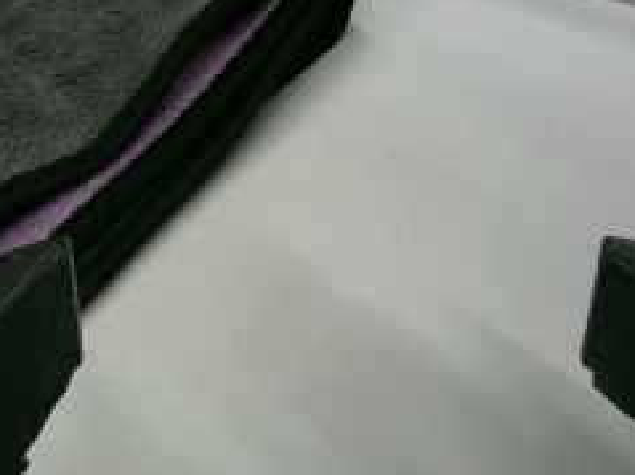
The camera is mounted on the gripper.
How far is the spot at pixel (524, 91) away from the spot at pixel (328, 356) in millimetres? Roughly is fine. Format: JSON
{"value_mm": 98}
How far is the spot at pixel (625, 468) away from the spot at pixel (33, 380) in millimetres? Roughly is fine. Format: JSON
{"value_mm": 106}
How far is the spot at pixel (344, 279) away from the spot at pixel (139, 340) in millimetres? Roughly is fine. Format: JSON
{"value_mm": 55}
